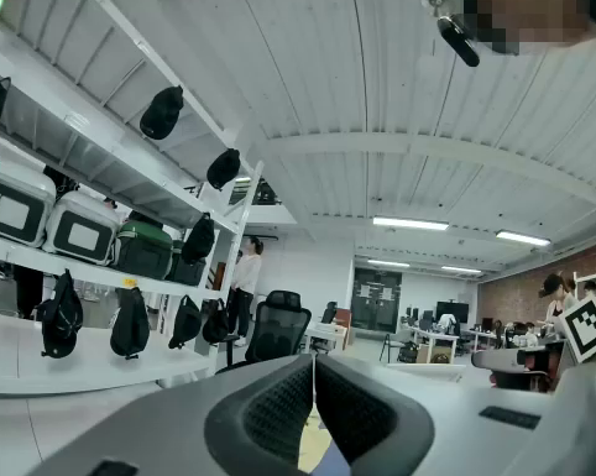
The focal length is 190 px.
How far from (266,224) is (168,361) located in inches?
158.00

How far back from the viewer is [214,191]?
152.7 centimetres

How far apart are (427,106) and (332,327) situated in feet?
8.44

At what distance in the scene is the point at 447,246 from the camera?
386.0cm

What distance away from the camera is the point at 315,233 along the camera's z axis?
15.928ft

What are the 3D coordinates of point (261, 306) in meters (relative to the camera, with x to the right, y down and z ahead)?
(-0.352, 0.638, 1.680)

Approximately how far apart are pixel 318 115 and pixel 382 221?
71.92 inches

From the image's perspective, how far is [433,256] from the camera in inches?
179.09

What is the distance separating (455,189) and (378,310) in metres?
3.62

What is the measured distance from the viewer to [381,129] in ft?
6.06

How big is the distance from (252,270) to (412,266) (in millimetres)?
4471

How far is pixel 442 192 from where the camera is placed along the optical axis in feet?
7.90

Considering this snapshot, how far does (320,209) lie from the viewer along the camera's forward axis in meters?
3.87

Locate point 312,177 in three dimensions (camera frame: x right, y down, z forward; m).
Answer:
(0.219, -0.972, 2.950)

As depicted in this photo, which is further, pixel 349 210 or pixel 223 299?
pixel 349 210

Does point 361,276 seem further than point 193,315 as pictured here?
Yes

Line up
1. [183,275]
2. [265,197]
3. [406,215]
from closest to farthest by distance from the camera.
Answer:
[183,275]
[406,215]
[265,197]

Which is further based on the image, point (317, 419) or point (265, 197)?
point (265, 197)

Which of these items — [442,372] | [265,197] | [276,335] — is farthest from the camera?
[265,197]

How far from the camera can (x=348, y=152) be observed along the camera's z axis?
230.3cm

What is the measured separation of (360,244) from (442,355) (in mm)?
3363

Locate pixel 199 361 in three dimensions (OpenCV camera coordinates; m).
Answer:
(-0.584, 0.694, 0.875)

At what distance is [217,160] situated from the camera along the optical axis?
977 mm
